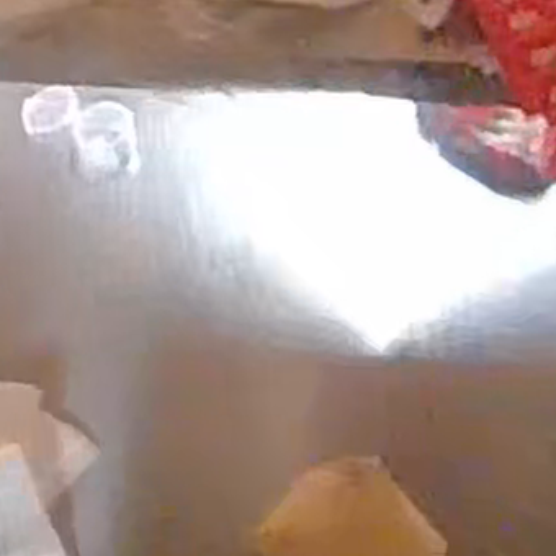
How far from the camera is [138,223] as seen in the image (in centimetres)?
110.3

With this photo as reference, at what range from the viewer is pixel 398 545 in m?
0.882

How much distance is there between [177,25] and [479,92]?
0.470 feet

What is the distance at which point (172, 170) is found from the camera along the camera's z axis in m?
1.099

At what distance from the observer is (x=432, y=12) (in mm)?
619

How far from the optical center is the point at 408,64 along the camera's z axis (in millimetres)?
615

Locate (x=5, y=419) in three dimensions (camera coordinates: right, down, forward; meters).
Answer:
(-0.203, 0.105, 0.961)

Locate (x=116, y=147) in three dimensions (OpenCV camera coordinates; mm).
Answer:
(-134, -108, 1084)

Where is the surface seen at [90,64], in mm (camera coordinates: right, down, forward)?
(-88, -101, 617)

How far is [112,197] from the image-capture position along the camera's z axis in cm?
109.6

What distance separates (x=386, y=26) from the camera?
0.619 m

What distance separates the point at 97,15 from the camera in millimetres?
611

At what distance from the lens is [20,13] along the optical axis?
0.603m
